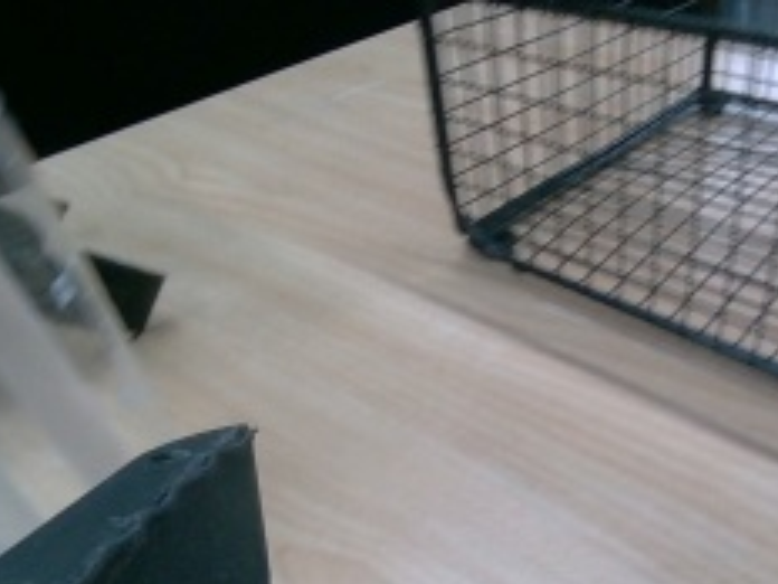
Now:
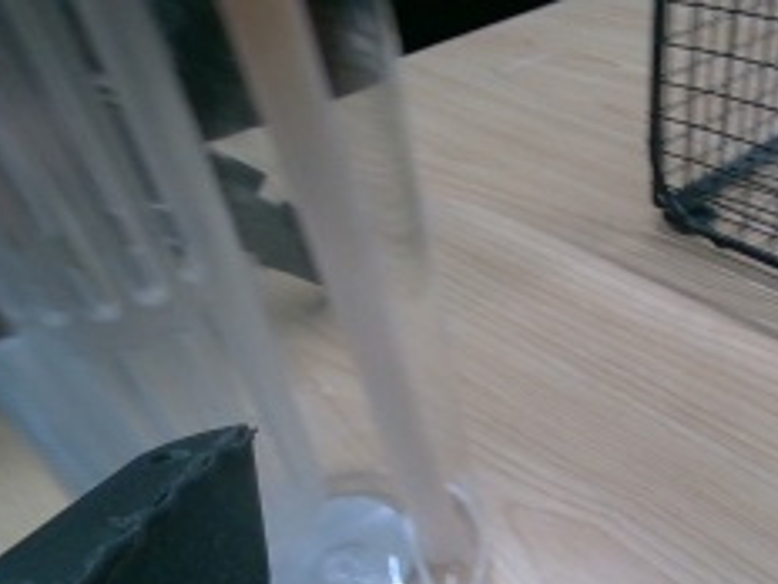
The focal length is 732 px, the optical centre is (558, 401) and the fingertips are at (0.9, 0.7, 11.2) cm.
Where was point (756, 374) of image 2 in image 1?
[540, 398]
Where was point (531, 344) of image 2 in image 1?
[324, 380]
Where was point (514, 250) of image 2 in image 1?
[320, 284]
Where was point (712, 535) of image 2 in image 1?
[475, 562]
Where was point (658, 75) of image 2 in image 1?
[441, 109]
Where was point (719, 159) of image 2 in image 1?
[529, 183]
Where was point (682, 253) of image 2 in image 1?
[486, 279]
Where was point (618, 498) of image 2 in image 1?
[389, 532]
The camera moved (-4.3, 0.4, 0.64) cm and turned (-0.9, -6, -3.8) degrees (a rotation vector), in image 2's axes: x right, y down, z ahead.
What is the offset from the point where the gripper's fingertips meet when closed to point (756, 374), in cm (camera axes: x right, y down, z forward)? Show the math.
Same point in image 1: (540, 398)
Lens distortion: small
Corrected for the turn = (540, 398) rotated by (0.9, 6, 3.8) degrees = (617, 388)
Parallax in x = 617 - 756 = -139 px
Pixels from centre = 617 - 558 = 59 px
Depth = (focal length * move right - pixels from centre * move ahead) / parallax = (732 * (-4.3) - 59 * 0.64) / (-139) = (-3147.6 - 37.76) / (-139) = -3185.36 / (-139) = 22.9 cm
Right of the camera = (x - centre x) * depth / focal length = (756 - 558) * 22.9 / 732 = 6.2 cm
Down from the camera = (y - centre y) * depth / focal length = (374 - 401) * 22.9 / 732 = -0.8 cm
From the fingertips = (right, down, depth) - fingertips = (6.2, -0.8, 22.9) - (0.9, 0.7, 11.2) = (5.3, -1.5, 11.7) cm
If I closed now, would that point be between the fingertips? no
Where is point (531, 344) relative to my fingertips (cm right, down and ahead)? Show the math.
Same point in image 1: (324, 380)
Lens distortion: small
Corrected for the turn = (324, 380) rotated by (0.9, 6, 3.8) degrees = (408, 357)
Parallax in x = 408 - 531 = -123 px
Pixels from centre = 408 - 558 = -150 px
Depth = (focal length * move right - pixels from centre * move ahead) / parallax = (732 * (-4.3) - (-150) * 0.64) / (-123) = (-3147.6 - (-96)) / (-123) = -3051.6 / (-123) = 24.8 cm
Right of the camera = (x - centre x) * depth / focal length = (531 - 558) * 24.8 / 732 = -0.9 cm
Down from the camera = (y - centre y) * depth / focal length = (344 - 401) * 24.8 / 732 = -1.9 cm
From the fingertips = (right, down, depth) - fingertips = (-0.9, -1.9, 24.8) - (0.9, 0.7, 11.2) = (-1.8, -2.6, 13.6) cm
If I closed now, would that point be between the fingertips? no
